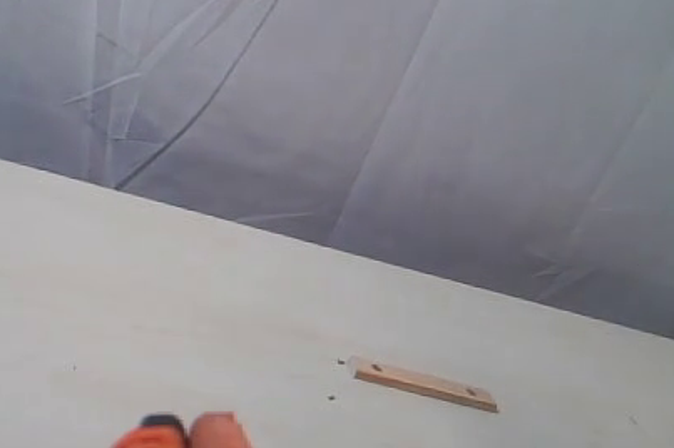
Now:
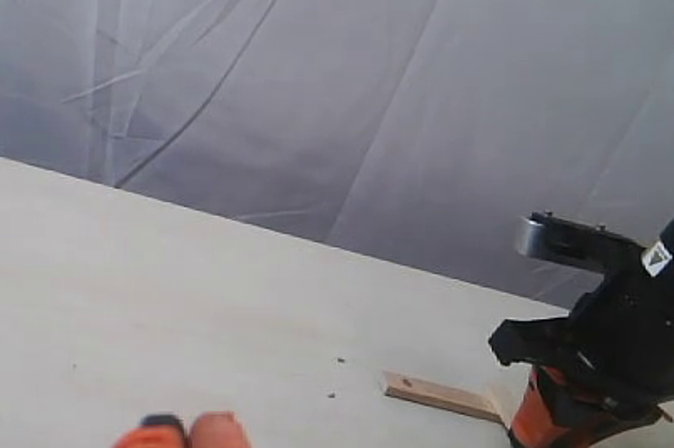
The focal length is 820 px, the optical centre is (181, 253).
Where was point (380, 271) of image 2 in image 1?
[380, 273]
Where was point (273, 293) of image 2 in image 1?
[272, 294]
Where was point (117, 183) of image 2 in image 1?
[117, 185]
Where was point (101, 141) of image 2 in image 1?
[100, 143]
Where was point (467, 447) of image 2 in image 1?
out of view
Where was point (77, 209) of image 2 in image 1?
[77, 211]
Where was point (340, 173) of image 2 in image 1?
[340, 175]
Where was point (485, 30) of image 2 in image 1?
[485, 33]
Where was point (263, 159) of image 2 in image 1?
[263, 161]
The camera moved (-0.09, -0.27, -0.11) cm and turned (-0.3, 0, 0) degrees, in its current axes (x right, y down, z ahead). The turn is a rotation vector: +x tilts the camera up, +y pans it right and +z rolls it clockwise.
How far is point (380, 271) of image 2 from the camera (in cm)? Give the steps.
In image 1: (380, 273)
Lens distortion: small
Without the rotation = (380, 273) rotated by (0.3, 0, 0) degrees = (380, 269)
Parallax in y = 269 - 271 = -2 px, too small to triangulate
Depth ≈ 74.6 cm
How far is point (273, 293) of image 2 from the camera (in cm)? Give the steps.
In image 1: (272, 294)
Lens distortion: small
Without the rotation = (272, 294) rotated by (0.3, 0, 0) degrees = (272, 290)
Parallax in y = 290 - 293 = -3 px, too small to triangulate
Depth ≈ 63.7 cm
